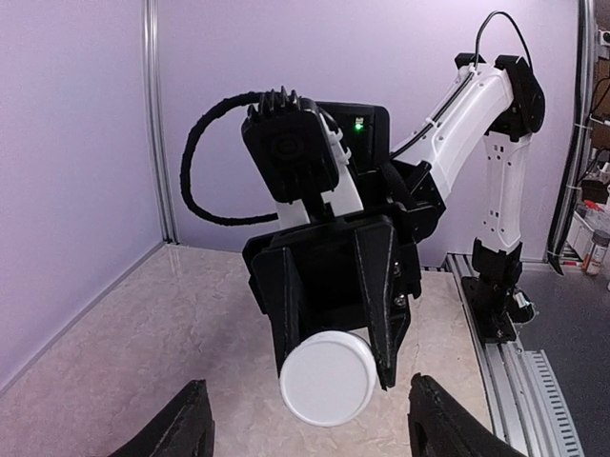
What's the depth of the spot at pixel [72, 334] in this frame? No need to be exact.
about 19 in
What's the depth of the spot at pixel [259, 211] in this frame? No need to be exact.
about 33 in
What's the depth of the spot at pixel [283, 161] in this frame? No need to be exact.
about 6 in
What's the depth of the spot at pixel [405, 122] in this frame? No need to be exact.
about 26 in
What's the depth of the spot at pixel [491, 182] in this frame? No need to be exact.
about 17 in
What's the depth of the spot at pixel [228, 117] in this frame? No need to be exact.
about 30 in
